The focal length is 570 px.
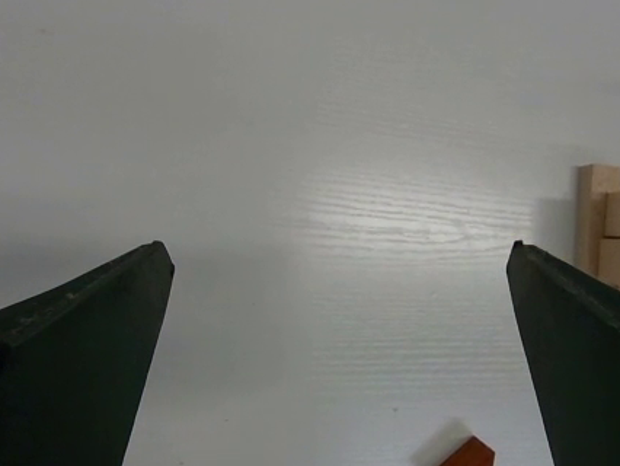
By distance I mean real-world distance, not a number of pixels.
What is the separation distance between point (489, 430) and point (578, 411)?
284 millimetres

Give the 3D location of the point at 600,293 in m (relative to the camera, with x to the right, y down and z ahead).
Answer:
(0.054, 0.011, 0.102)

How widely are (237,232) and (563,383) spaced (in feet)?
0.815

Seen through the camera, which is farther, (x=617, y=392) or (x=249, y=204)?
(x=249, y=204)

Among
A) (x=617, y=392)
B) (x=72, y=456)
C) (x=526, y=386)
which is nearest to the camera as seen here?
(x=617, y=392)

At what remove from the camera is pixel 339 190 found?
348 millimetres

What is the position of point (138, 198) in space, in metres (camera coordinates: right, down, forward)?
(-0.096, -0.020, 0.331)

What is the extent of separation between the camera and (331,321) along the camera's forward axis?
0.348m

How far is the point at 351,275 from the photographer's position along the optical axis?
35.0 centimetres

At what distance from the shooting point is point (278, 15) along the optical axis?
0.341m

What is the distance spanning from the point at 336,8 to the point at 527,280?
26.5 centimetres

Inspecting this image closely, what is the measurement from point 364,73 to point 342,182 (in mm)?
70

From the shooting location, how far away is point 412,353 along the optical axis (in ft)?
1.167

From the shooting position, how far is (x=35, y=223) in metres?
0.324

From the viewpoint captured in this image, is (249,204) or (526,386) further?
(526,386)

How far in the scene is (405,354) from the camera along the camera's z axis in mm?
355

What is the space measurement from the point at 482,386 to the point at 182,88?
0.855 feet

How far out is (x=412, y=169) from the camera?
1.164 ft

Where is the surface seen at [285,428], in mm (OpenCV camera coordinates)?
(-13, 114, 345)

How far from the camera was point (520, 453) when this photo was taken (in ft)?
1.204

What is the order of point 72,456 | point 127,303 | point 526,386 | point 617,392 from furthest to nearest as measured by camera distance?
point 526,386 → point 127,303 → point 72,456 → point 617,392

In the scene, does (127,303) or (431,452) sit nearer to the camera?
(127,303)

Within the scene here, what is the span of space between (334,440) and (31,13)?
0.983 ft
